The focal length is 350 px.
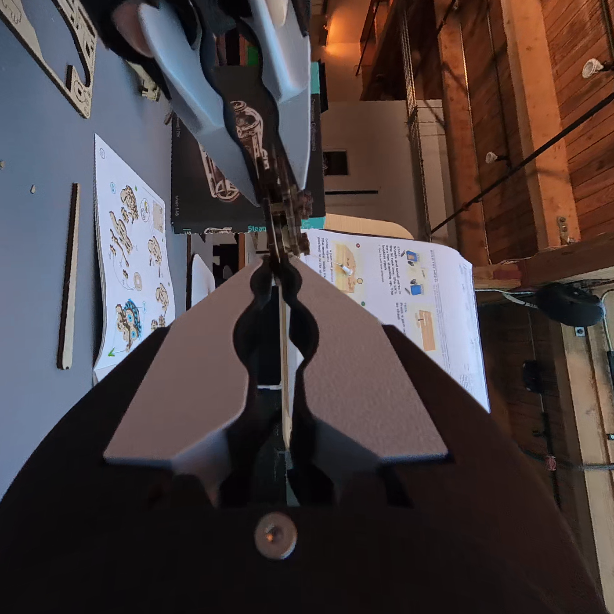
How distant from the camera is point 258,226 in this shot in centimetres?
38.2

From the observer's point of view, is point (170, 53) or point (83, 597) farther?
point (170, 53)

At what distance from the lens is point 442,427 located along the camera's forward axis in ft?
0.24

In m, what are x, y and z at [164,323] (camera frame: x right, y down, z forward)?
(-0.134, 0.015, 0.321)

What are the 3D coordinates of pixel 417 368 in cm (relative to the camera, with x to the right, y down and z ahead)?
(2.5, 1.4, 8.6)

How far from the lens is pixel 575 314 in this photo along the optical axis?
8.738 feet

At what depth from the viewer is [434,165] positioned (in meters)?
5.04

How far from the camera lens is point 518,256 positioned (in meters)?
3.93

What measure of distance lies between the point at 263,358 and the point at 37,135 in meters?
0.76

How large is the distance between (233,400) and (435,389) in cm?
4.4

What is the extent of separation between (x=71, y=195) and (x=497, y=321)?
15.586 feet

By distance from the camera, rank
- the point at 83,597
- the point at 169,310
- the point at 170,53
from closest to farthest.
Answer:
1. the point at 83,597
2. the point at 170,53
3. the point at 169,310

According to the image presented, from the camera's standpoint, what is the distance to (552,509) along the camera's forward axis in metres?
0.06

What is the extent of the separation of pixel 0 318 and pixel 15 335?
0.038 ft

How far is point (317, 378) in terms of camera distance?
8.1 centimetres

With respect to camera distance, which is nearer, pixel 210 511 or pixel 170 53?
pixel 210 511

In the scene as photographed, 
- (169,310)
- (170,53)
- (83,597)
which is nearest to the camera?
(83,597)

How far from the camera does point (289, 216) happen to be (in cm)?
14.7

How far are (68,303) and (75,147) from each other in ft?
0.30

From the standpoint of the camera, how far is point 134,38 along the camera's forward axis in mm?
122

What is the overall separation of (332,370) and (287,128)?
0.375ft

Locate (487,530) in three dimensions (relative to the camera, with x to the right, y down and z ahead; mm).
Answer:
(27, 34, 58)
